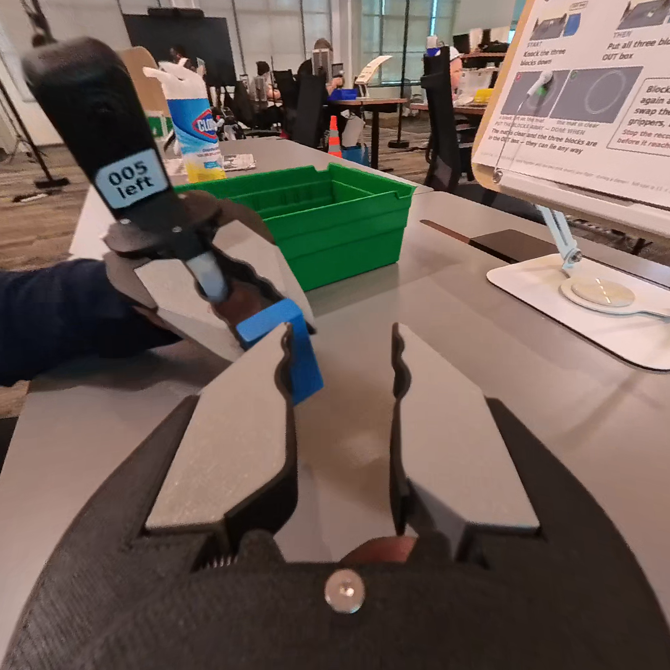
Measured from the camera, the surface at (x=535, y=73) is 13.6 inches away.
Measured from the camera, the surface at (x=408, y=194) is 17.9 inches away.
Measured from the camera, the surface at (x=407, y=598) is 1.8 inches away.
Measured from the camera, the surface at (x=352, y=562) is 6.8 inches away.
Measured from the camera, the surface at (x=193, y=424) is 3.3 inches away.
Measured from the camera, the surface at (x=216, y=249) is 8.2 inches away.
